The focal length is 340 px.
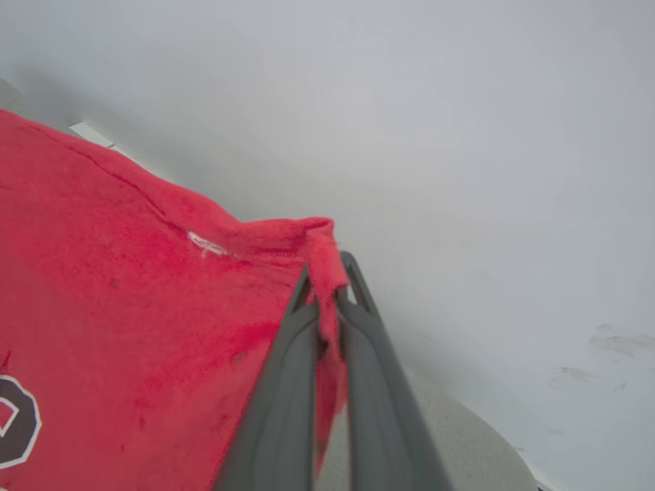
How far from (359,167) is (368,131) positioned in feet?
0.157

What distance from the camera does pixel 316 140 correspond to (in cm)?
43.2

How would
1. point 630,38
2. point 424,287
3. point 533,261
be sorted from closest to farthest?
point 630,38 < point 533,261 < point 424,287

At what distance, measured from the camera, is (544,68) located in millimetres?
291

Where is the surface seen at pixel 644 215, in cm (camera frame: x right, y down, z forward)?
(31.3, -2.9, 32.0)

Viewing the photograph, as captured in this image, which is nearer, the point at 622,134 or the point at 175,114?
the point at 622,134

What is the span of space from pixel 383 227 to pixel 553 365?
319 millimetres

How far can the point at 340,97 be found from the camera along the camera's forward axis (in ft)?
1.266

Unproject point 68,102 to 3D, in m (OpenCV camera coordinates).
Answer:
(-0.498, -0.275, 0.620)

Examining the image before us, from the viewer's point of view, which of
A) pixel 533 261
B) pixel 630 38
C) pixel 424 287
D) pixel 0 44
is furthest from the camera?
pixel 0 44

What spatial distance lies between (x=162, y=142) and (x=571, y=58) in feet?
1.867

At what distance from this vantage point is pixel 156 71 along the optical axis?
482mm

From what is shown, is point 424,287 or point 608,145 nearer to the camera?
point 608,145

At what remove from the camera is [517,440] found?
60.2cm

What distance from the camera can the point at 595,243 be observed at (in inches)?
14.04

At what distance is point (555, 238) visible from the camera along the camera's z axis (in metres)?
0.372

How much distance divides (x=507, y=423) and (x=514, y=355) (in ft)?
0.605

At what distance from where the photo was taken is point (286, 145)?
456 millimetres

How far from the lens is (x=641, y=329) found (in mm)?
387

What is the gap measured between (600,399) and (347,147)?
0.512 meters

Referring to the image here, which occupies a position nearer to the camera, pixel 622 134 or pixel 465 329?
pixel 622 134

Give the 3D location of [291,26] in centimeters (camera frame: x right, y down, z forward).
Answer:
(-4.0, -24.4, 36.4)

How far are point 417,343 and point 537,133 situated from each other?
378 millimetres
